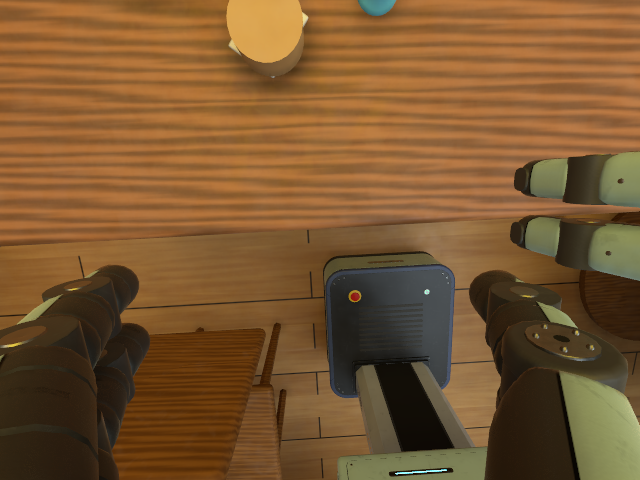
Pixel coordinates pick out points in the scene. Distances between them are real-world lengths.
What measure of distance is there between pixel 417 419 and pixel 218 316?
93.1 centimetres

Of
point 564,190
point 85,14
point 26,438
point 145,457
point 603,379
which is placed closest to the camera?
point 26,438

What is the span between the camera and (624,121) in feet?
1.626

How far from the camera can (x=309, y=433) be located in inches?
61.77

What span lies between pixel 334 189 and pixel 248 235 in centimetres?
89.4

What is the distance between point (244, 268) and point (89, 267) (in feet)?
2.232

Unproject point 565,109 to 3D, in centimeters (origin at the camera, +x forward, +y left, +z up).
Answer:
(48.9, -39.5, 21.0)

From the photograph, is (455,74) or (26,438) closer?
(26,438)

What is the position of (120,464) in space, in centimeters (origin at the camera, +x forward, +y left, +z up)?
(48.5, 31.8, -35.8)

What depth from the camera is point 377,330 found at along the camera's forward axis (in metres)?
1.163

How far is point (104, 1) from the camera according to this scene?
1.439 feet

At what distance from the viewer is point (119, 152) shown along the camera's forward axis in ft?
1.590

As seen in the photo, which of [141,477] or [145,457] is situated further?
[145,457]

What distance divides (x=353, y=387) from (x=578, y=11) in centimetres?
122.2

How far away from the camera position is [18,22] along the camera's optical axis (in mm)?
441

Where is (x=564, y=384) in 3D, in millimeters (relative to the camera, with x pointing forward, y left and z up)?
(69, -55, -33)

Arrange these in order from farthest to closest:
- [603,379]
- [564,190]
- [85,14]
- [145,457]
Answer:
[145,457] → [85,14] → [564,190] → [603,379]

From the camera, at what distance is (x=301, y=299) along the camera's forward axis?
1405mm

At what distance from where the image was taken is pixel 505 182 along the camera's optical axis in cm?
51.2

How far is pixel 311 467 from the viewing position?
161.7 cm

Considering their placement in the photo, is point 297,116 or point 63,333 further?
point 297,116

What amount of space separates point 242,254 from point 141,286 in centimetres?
48.3

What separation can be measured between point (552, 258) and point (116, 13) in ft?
5.622
